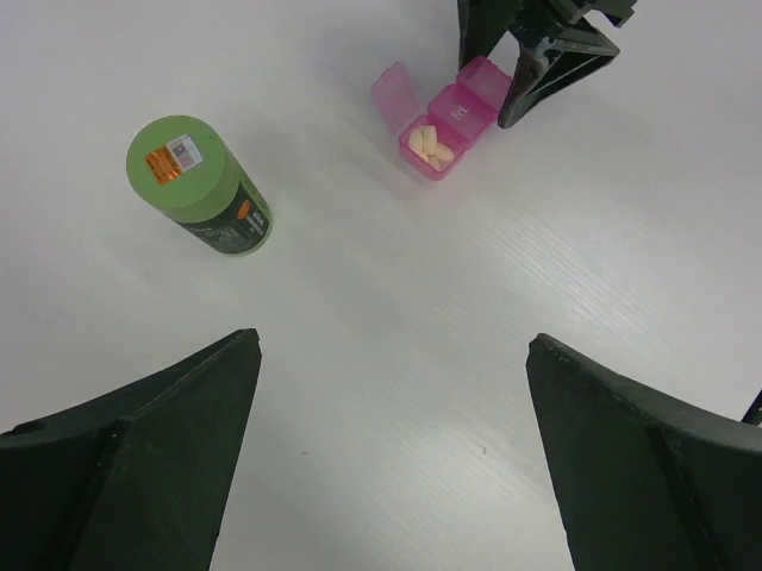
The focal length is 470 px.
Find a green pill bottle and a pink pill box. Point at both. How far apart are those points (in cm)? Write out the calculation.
Green pill bottle: pixel (183, 171), depth ≈ 22.7 cm
Pink pill box: pixel (464, 110), depth ≈ 30.5 cm
Difference across the image ≈ 16.2 cm
Depth difference = 30.5 − 22.7 = 7.8 cm
Straight-line distance = √(difference across the image² + depth difference²) = √(16.2² + 7.8²) = 18.0 cm
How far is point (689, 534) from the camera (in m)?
0.07
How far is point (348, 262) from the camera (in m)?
0.33
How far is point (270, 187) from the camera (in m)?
0.34
